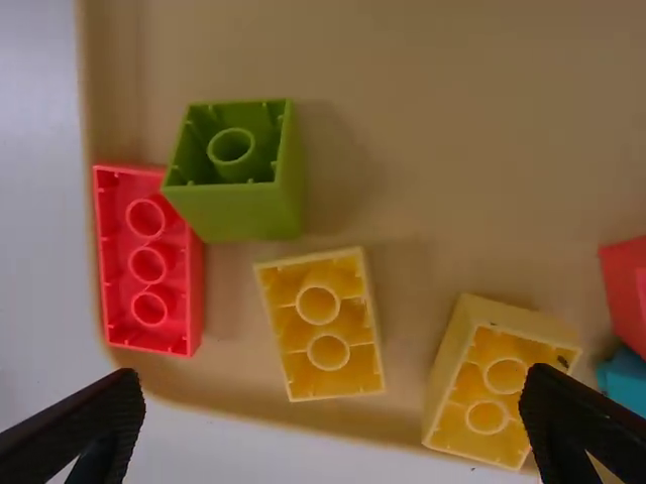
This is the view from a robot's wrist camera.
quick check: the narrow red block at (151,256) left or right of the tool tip left
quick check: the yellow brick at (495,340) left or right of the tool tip right
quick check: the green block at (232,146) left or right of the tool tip left
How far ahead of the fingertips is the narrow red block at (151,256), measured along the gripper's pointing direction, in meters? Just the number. 0.052
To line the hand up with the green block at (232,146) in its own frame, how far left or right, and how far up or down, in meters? left: 0.030 and up: 0.048
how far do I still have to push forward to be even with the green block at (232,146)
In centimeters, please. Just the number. 4.7
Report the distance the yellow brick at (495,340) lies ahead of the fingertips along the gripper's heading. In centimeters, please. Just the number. 2.6
